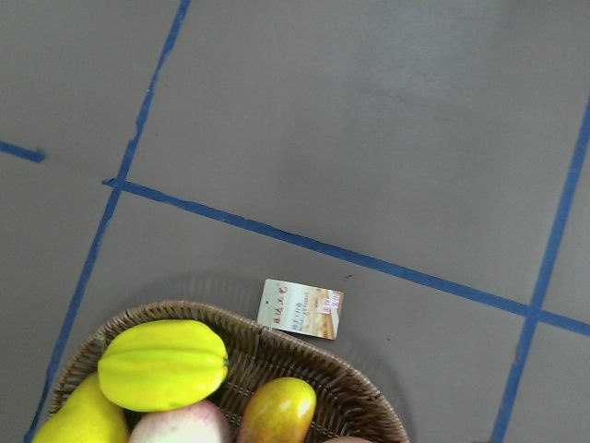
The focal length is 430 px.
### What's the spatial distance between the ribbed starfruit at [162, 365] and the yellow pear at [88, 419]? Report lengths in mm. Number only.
72

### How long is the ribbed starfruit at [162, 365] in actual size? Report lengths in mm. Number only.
102

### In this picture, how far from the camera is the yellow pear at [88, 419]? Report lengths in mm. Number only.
327

